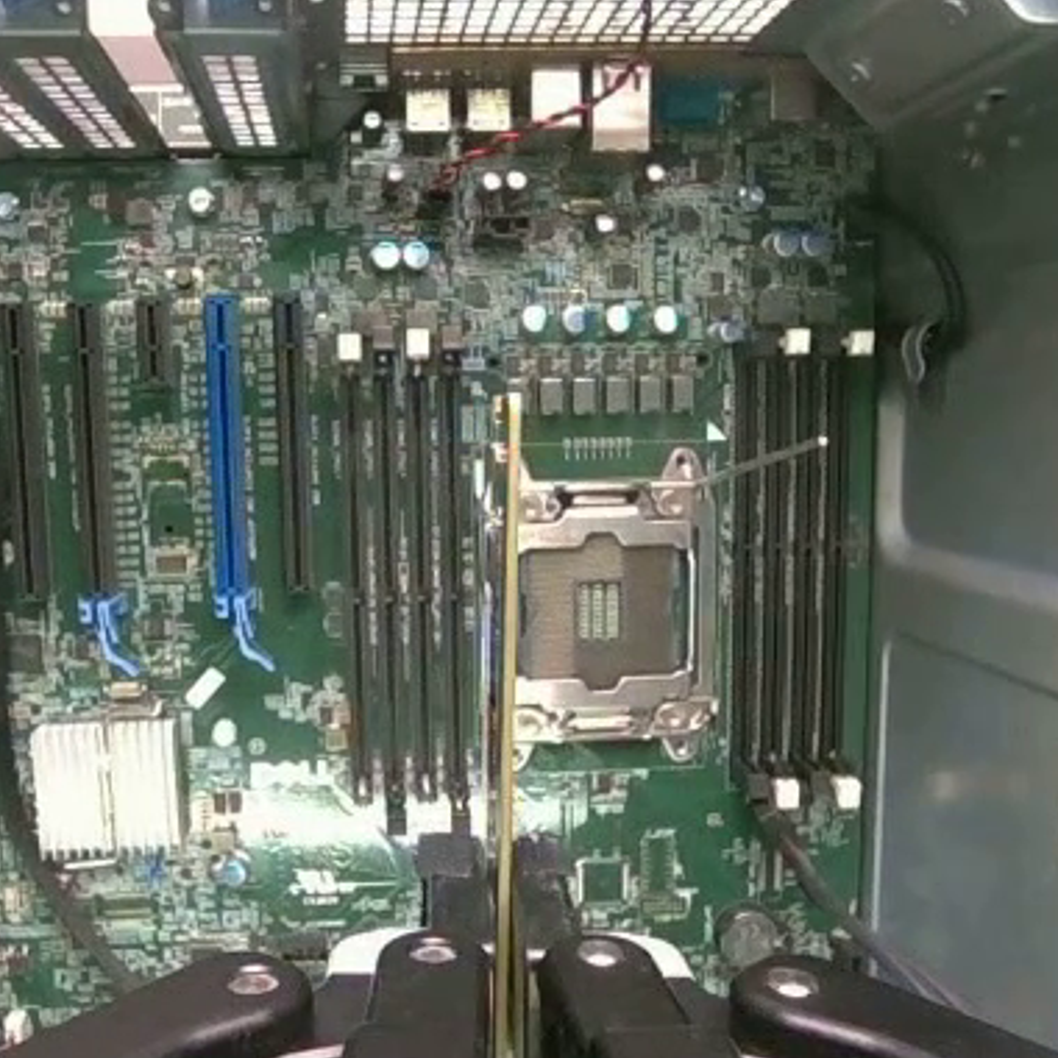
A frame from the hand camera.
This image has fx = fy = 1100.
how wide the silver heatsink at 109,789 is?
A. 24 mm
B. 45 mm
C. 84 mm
B.
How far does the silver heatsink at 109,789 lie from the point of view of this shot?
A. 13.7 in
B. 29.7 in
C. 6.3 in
A.
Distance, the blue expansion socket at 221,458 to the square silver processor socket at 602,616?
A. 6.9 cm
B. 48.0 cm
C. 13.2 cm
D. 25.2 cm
C.
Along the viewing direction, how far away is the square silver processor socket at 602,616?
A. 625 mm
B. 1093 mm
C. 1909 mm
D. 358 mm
D.
